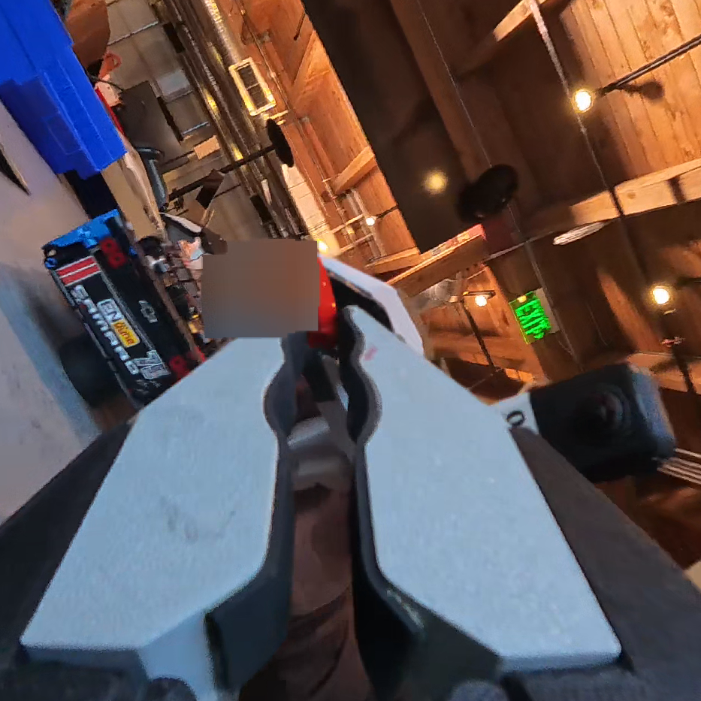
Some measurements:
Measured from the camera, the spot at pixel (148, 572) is 3 inches away.
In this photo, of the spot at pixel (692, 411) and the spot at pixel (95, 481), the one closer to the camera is the spot at pixel (95, 481).
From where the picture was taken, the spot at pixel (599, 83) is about 150 inches away.
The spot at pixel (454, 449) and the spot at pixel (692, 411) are 183 inches apart.
